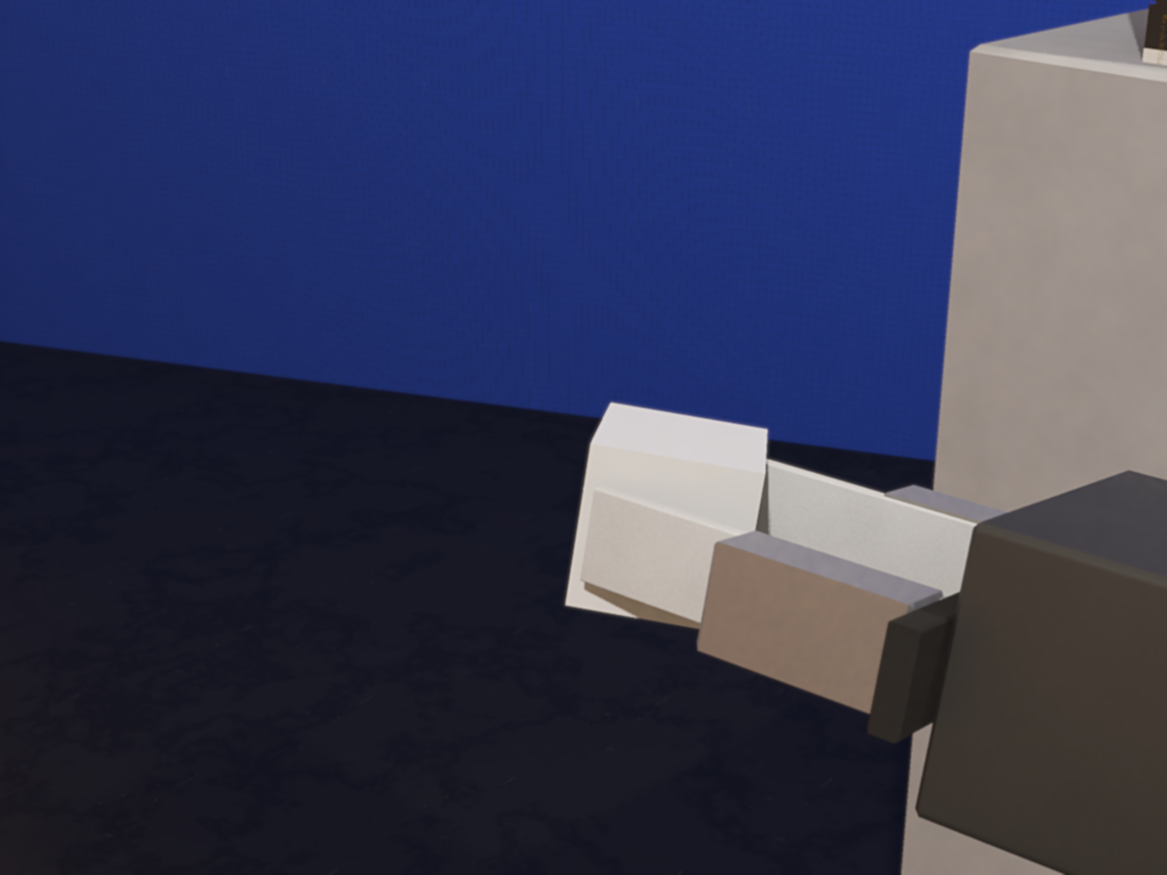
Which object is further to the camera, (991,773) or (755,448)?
(755,448)

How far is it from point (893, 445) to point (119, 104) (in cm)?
149.1

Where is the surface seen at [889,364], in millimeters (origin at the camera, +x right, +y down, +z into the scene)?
(497, -119, 2989)

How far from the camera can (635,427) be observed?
38.3cm

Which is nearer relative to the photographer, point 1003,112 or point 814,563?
point 814,563

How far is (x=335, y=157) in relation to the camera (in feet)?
10.43

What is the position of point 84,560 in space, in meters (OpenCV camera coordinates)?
(-0.721, 0.178, 2.658)

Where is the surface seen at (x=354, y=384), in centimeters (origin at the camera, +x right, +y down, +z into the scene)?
(-41.5, -9.6, 333.1)

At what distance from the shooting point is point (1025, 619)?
30.1 cm

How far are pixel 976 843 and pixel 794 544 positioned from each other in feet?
2.98

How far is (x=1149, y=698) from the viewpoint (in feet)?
0.95

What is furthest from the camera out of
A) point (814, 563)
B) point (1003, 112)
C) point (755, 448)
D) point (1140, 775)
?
point (1003, 112)

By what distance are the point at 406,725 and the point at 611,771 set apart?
10.53 inches

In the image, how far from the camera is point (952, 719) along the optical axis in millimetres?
310

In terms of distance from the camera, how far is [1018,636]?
0.30 m

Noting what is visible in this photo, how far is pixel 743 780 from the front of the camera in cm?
212.9

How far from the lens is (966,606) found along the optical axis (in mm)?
307

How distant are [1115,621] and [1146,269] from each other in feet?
2.43

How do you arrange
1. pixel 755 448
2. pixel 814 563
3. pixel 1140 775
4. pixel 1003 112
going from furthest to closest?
1. pixel 1003 112
2. pixel 755 448
3. pixel 814 563
4. pixel 1140 775

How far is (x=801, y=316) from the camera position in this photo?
300.8cm

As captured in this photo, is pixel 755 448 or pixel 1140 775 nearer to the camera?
pixel 1140 775

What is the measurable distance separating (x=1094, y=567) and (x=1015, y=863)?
92.7cm

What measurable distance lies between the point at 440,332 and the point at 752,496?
289.6cm
